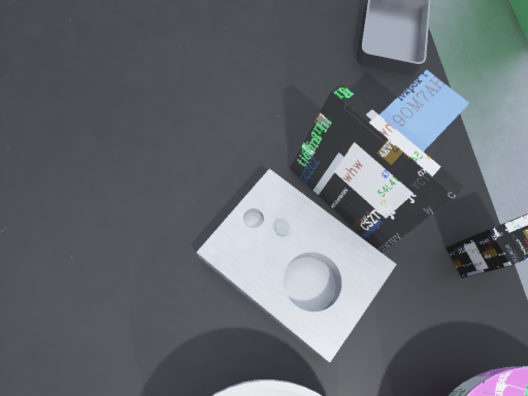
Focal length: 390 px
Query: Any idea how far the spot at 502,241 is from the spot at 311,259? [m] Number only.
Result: 0.148
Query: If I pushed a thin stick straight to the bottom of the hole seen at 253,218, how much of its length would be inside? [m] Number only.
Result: 0.010
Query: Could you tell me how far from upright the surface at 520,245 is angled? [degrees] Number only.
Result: 90
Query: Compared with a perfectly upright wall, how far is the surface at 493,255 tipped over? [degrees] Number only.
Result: 0
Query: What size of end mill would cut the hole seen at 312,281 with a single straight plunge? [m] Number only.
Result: 0.048
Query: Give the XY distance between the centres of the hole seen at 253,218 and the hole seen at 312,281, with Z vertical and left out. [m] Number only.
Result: 0.072
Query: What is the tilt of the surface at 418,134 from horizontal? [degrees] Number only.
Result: 0
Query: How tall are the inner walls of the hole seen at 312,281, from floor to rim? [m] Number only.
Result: 0.023
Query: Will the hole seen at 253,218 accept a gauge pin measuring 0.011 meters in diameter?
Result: Yes.
